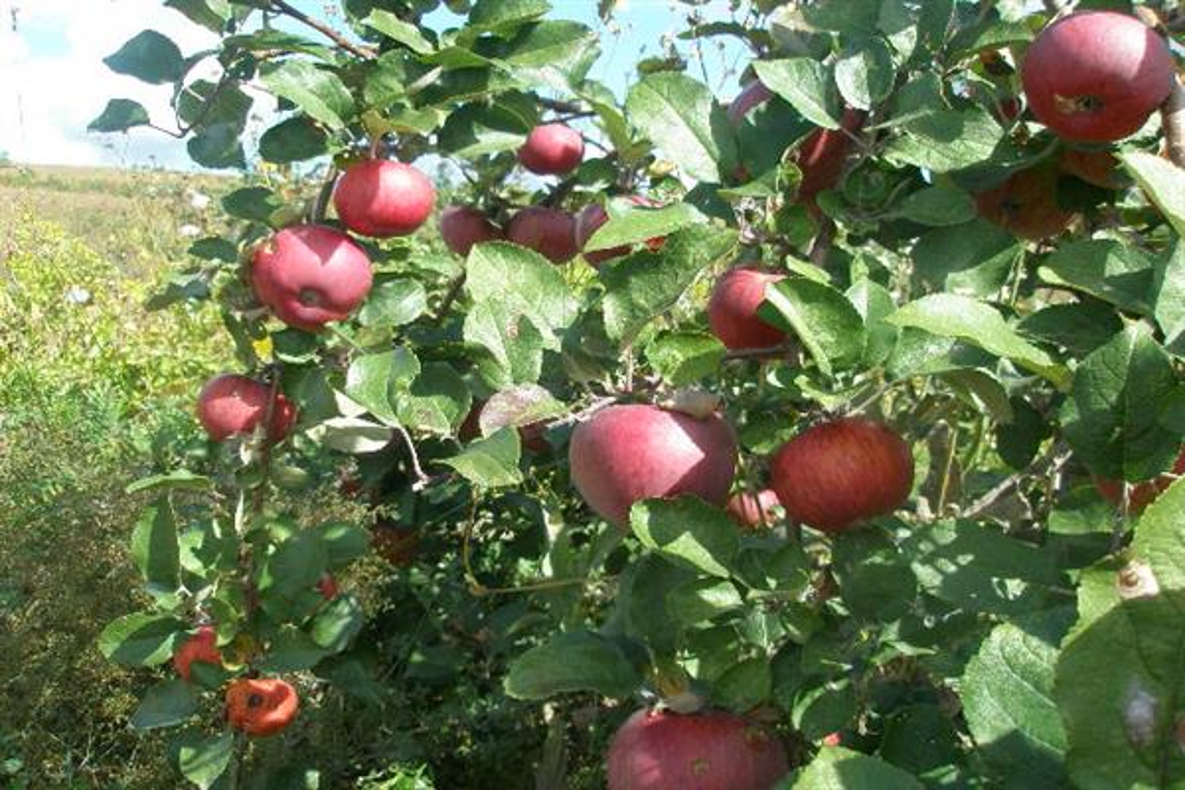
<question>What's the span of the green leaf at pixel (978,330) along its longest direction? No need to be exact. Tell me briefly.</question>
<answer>My estimate is 7 cm.</answer>
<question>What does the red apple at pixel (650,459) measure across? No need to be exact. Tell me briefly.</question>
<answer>I'd estimate 8 cm.</answer>
